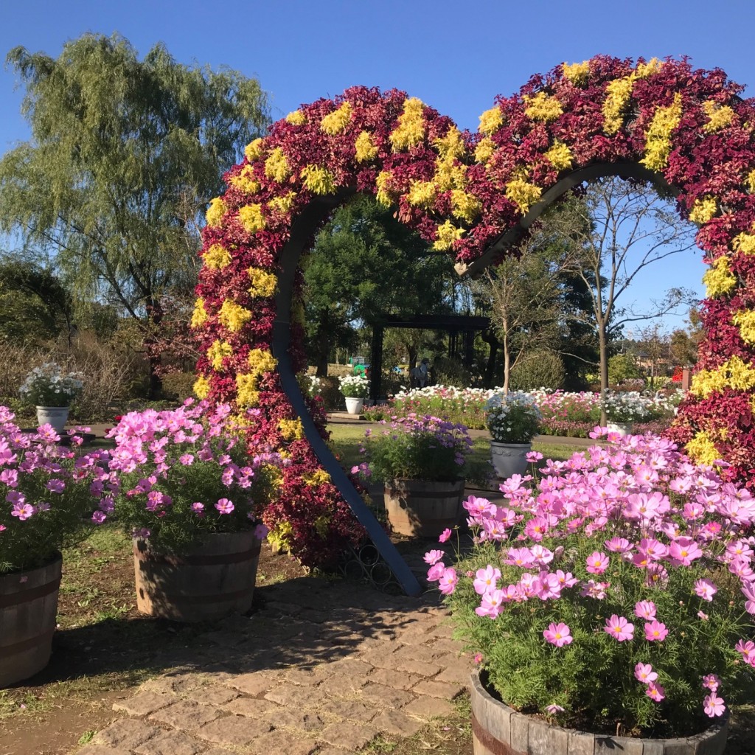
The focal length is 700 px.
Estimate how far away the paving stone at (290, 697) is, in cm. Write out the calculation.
Opposite edges: (267, 692), (320, 701)
True size ≈ 23.4 cm
Size in the image = √((320 - 267)² + (701 - 692)²) = 54 px
Depth = focal length × true size / size in the image = 700 × 23.4 / 54 = 303.3 cm
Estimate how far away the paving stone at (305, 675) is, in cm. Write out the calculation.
Opposite edges: (286, 678), (329, 674)
True size ≈ 20.3 cm
Size in the image = √((329 - 286)² + (678 - 674)²) = 43 px
Depth = focal length × true size / size in the image = 700 × 20.3 / 43 = 330.5 cm
